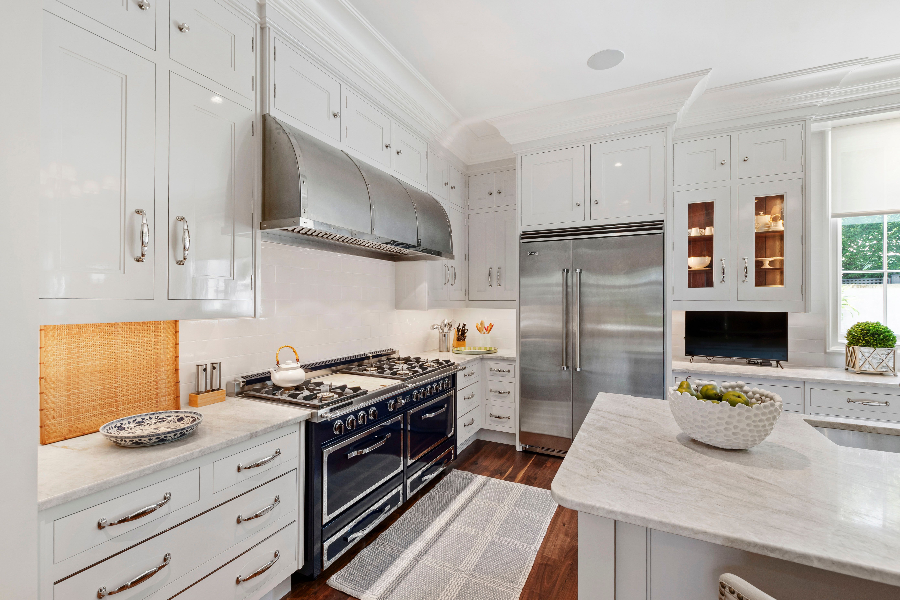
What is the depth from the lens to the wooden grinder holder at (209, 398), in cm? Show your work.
Edge pixels: (188, 401), (225, 395)
True size parallel to the image plane ≈ 19.6 cm
Size in pixels = √((225 − 188)² + (401 − 395)²) = 37 px
Focal length ≈ 370 px
Depth = focal length × true size ÷ size in pixels = 370 × 19.6 ÷ 37 = 196.0 cm
